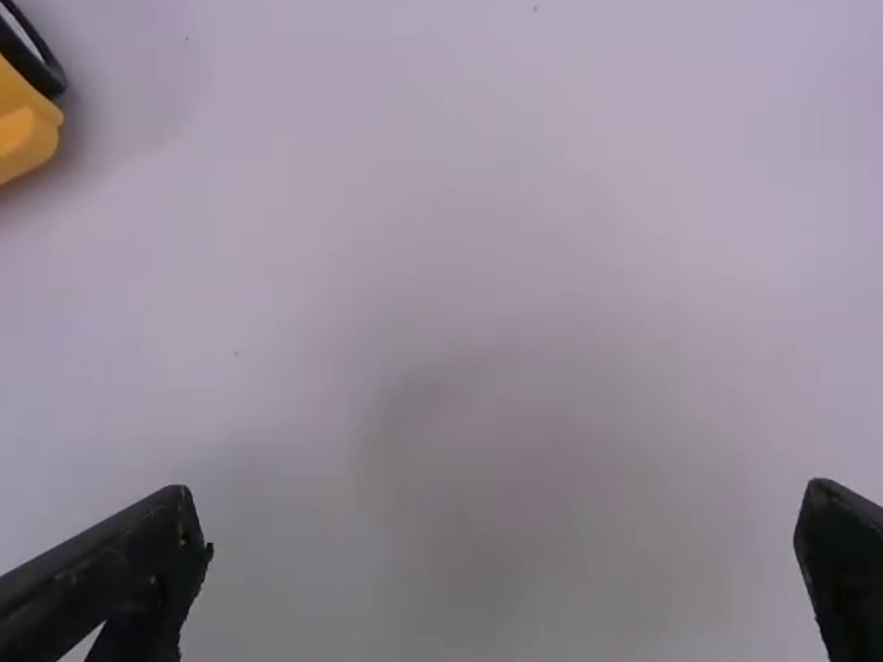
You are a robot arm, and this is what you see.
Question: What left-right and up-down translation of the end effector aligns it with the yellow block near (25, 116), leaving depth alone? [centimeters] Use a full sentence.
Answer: In its own frame, the gripper should go toward the yellow block near (25, 116) by 8.3 centimetres to the left and 5.4 centimetres up.

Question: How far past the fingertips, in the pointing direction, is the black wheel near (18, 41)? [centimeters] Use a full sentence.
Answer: The remaining forward travel before the fingers are even with the black wheel near (18, 41) is 4.5 centimetres.

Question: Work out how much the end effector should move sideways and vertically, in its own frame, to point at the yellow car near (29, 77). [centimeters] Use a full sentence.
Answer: To line the gripper up with the yellow car near (29, 77) in its own frame, it should move 8.4 centimetres to the left and 6.0 centimetres up.

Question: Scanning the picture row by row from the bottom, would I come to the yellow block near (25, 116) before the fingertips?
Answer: No.

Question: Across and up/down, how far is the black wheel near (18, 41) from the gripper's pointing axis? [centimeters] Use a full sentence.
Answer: The in-plane displacement from the gripper axis to the black wheel near (18, 41) amounts to 8.5 centimetres to the left and 6.6 centimetres up.

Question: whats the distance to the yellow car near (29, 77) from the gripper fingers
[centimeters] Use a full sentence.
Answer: The distance from the fingertips to the yellow car near (29, 77) is 11.3 centimetres.

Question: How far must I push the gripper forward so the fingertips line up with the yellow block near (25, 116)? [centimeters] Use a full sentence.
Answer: The forward offset of the yellow block near (25, 116) from the gripper's fingertips along the approach axis is 3.8 centimetres.

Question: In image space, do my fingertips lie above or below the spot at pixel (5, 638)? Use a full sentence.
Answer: In the 2D image, the fingertips are above the spot at pixel (5, 638).

